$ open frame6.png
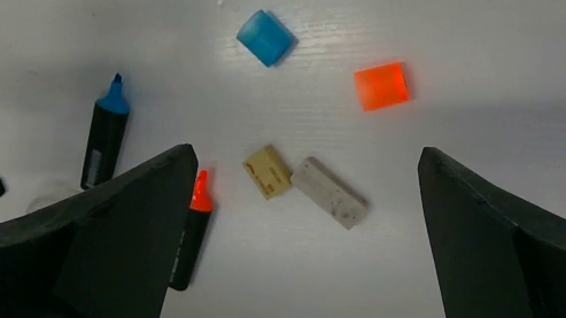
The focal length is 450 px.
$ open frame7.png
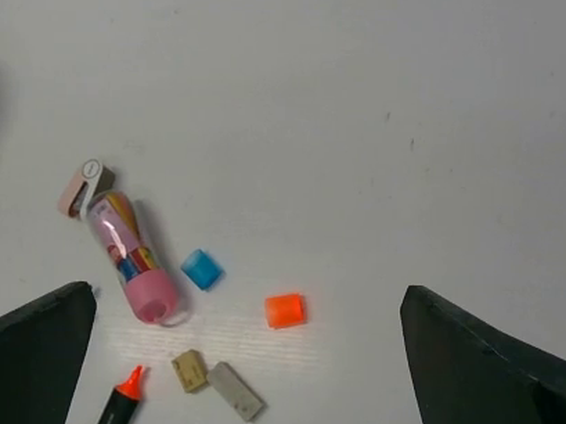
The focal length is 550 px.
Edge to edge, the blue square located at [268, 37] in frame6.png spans 3cm.
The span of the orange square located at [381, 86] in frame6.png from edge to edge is 4cm.
